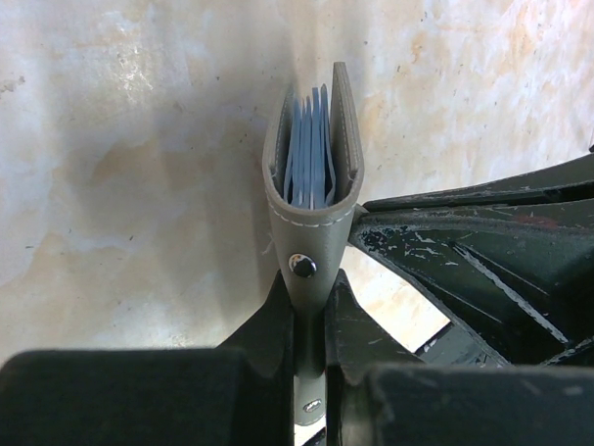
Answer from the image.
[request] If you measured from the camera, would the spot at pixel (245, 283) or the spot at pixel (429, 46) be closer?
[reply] spot at pixel (245, 283)
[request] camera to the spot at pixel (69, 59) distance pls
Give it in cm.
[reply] 11.1
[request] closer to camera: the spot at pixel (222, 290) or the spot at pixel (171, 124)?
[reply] spot at pixel (171, 124)
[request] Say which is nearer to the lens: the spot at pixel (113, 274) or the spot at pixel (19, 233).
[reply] spot at pixel (19, 233)
